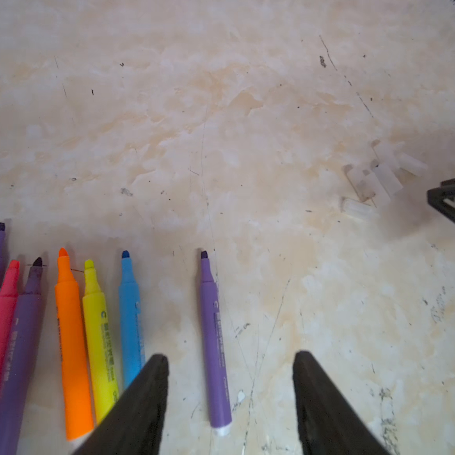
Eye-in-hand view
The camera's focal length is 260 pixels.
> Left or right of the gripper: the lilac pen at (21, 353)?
left
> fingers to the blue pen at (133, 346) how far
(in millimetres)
120
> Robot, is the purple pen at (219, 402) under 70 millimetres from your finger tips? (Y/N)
N
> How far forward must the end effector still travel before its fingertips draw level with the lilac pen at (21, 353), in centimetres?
5.5
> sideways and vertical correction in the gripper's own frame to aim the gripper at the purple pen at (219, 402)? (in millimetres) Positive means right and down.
[-7, 105]
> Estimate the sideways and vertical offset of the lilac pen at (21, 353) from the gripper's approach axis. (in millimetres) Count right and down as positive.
[-137, 64]
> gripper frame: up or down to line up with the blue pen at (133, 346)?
down
